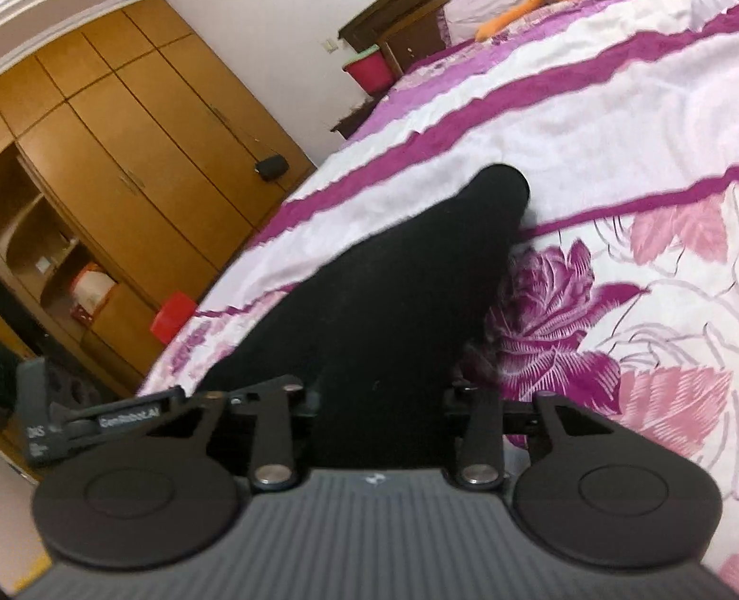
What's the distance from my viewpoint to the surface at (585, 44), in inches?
About 14.1 inches.
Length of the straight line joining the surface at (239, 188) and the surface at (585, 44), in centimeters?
About 219.1 centimeters.
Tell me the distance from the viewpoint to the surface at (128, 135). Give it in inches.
About 63.2 inches.
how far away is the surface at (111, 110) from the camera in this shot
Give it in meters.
About 1.509 meters.
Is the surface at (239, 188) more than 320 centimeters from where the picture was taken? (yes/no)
No.
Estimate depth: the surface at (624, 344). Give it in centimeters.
About 11.9 centimeters.
